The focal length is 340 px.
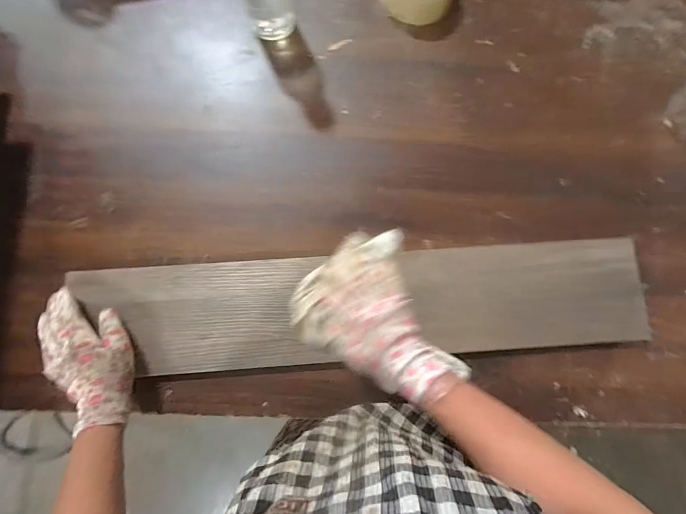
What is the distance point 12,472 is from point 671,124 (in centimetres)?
202.0

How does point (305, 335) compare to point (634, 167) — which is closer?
point (305, 335)

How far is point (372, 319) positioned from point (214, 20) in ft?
1.617

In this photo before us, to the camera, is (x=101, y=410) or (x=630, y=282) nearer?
(x=101, y=410)

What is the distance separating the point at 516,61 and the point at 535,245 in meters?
0.278

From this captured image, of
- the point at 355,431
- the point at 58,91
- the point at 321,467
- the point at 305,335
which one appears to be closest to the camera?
the point at 321,467

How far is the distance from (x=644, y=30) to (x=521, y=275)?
43.1 centimetres

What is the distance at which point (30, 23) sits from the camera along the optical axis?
0.485m

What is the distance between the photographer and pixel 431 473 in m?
0.249

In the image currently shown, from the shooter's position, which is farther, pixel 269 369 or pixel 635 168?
pixel 635 168

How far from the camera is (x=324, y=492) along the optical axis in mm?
264

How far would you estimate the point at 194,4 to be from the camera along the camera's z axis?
1.706 feet

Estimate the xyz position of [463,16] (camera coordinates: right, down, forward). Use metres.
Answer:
(0.184, -0.366, 0.524)

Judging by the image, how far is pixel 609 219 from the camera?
0.486 metres

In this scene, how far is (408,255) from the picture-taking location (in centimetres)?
44.8

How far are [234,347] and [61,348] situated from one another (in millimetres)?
186

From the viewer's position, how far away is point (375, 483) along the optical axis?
25.1 cm

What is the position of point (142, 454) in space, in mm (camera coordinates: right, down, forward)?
(-662, 652, 1138)

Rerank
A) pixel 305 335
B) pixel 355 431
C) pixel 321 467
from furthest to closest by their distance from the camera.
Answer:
pixel 305 335
pixel 355 431
pixel 321 467

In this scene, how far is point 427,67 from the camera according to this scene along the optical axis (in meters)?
0.503

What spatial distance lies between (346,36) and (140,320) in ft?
1.622

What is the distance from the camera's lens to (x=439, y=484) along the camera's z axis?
0.236 meters

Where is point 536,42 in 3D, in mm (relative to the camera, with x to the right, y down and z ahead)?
(292, -323, 519)
